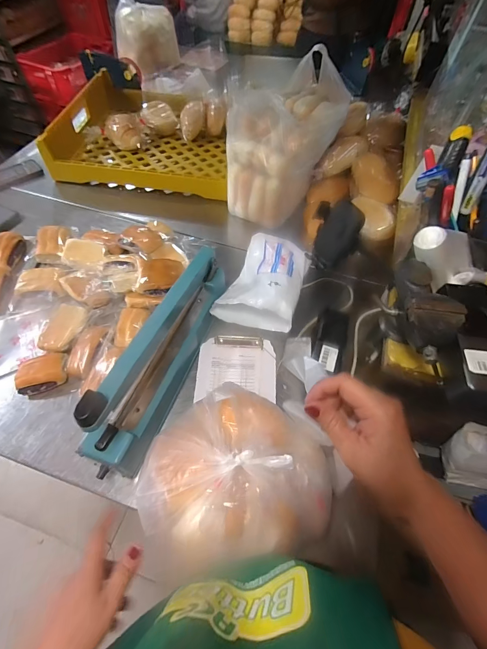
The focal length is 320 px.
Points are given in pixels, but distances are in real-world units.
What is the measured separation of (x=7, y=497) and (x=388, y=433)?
1.372 m

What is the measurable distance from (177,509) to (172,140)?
108.5 centimetres

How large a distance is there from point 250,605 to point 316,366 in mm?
347

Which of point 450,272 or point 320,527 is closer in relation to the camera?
point 320,527

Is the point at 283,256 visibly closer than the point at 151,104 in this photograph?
Yes

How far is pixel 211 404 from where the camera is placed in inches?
15.16

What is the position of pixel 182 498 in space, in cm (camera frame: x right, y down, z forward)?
(-6.7, 19.1, 34.7)

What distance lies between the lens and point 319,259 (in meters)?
0.568

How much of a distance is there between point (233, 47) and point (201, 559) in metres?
2.544

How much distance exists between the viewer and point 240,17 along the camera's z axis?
72.98 inches

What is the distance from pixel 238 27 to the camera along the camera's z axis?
1884 mm

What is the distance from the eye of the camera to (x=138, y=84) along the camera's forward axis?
112.5 centimetres

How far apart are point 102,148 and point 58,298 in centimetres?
59.7

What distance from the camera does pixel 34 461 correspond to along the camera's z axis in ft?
1.753

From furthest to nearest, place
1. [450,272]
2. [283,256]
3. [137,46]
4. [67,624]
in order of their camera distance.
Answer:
1. [137,46]
2. [283,256]
3. [450,272]
4. [67,624]

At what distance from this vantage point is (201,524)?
1.089 ft

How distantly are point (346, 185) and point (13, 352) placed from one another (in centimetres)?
89.6

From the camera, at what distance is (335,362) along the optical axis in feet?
1.975

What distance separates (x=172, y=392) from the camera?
1.931 ft

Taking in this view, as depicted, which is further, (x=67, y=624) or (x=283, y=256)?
(x=283, y=256)

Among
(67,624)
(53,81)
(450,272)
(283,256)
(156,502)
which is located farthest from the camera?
(53,81)

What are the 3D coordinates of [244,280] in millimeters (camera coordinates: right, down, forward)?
(2, -100, 712)

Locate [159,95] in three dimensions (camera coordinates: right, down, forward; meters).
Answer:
(-0.287, -0.789, 1.090)
